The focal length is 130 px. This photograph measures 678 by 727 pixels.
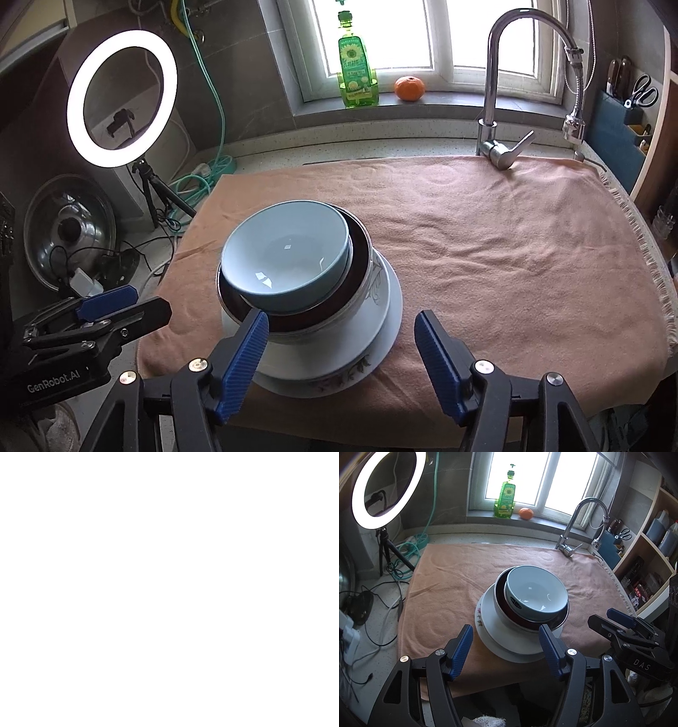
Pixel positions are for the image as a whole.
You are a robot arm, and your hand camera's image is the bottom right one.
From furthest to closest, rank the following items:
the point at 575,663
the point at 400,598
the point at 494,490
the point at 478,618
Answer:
1. the point at 494,490
2. the point at 400,598
3. the point at 478,618
4. the point at 575,663

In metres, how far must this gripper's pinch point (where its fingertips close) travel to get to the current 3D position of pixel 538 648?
0.123

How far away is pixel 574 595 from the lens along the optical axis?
0.392 metres

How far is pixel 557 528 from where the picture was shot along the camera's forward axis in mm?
629

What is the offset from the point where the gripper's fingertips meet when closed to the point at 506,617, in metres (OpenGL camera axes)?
(0.000, -0.004, -0.063)

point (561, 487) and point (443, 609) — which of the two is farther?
point (561, 487)

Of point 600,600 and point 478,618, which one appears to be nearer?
point 478,618

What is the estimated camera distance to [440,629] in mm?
254

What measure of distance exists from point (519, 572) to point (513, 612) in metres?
0.077

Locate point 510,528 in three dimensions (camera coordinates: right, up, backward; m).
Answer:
(0.020, 0.315, -0.595)

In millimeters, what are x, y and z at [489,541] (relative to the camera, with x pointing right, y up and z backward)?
(-75, 229, -553)

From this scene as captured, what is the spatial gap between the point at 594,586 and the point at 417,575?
63.8cm

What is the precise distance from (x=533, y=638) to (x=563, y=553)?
0.463 meters

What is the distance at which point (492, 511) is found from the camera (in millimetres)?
597

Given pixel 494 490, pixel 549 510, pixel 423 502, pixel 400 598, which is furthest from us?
pixel 549 510

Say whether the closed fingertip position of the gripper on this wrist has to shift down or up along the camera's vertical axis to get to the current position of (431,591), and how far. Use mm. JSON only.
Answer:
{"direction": "up", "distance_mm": 36}

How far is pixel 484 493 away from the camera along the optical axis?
0.526 metres

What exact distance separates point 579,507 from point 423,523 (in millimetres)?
714

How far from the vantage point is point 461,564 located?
381 mm

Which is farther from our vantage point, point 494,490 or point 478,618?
point 494,490

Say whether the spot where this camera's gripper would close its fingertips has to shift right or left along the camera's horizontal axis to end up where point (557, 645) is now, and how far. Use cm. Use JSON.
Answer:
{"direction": "right", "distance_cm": 3.7}

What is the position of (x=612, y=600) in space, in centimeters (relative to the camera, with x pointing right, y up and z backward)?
(45.8, -3.8, -42.3)

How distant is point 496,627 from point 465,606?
11.4cm

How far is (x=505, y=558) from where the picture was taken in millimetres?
432

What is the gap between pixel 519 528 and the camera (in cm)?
60.3

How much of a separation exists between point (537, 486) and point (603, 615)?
0.724 m

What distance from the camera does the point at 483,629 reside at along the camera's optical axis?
250 millimetres
